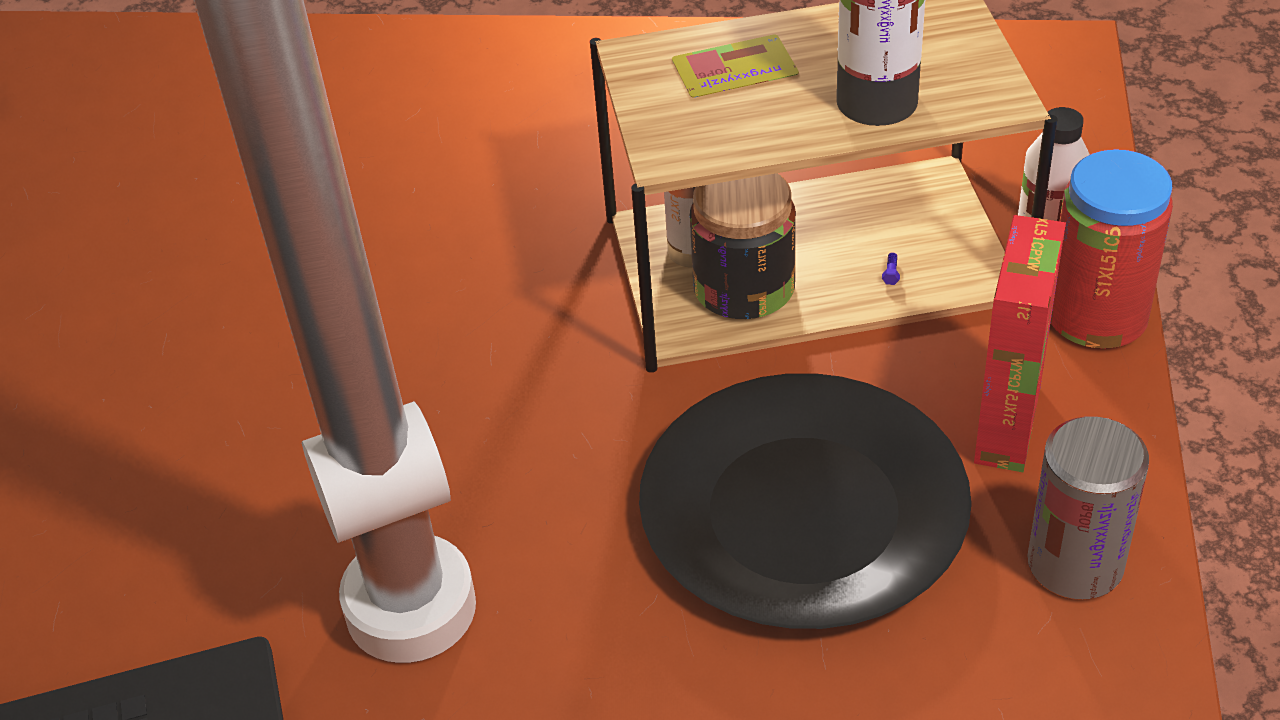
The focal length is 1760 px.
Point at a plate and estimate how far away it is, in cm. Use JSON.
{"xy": [805, 501], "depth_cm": 127.3}
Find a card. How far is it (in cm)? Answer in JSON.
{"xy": [734, 65], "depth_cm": 133.9}
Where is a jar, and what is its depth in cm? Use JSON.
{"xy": [1111, 247], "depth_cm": 128.5}
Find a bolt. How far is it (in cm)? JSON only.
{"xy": [891, 270], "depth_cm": 141.2}
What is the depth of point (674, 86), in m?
1.326
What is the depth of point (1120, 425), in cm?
115.1
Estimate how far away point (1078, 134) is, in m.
1.361
